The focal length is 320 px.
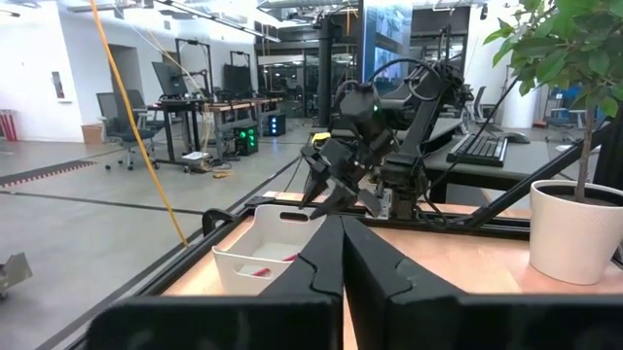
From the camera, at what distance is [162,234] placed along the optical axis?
2608mm

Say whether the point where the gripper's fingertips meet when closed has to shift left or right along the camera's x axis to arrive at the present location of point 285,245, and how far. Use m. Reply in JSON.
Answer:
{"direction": "left", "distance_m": 0.067}

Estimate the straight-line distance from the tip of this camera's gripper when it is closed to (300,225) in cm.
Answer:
51.6

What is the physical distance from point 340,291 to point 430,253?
59.4 centimetres

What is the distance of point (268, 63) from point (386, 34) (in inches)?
195.17

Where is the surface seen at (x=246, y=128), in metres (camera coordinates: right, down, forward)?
(-1.117, -0.815, 5.241)

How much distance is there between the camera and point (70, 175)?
429.6 centimetres

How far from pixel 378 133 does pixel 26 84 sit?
23.632ft

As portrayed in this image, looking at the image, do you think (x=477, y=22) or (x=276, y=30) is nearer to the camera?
(x=477, y=22)

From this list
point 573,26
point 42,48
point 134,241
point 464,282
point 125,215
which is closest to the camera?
point 573,26

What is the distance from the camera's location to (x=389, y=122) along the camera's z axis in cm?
56.7

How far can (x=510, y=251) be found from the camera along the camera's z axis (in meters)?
0.604

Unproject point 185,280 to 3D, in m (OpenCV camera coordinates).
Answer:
(-0.214, 0.172, 0.523)

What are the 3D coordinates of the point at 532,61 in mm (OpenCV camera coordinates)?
(322, -171, 458)

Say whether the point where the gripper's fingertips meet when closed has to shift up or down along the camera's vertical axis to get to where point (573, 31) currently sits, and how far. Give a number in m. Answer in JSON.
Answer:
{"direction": "up", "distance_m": 0.209}

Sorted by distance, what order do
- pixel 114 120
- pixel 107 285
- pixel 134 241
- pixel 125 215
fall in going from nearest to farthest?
pixel 107 285, pixel 134 241, pixel 125 215, pixel 114 120

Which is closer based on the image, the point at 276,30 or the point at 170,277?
the point at 170,277

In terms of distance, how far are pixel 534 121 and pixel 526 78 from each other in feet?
18.846

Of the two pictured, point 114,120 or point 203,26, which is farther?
point 203,26

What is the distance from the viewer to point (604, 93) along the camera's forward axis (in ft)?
1.366

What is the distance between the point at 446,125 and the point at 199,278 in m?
1.166

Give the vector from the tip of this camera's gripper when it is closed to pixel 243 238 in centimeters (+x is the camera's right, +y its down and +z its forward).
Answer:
(-13.6, 9.0, 45.6)

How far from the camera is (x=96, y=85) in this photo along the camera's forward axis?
562.1cm

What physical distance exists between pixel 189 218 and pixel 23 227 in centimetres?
141.1

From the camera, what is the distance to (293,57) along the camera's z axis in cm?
574.6

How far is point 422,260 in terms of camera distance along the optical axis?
57.7 centimetres

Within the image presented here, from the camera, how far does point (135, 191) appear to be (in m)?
3.663
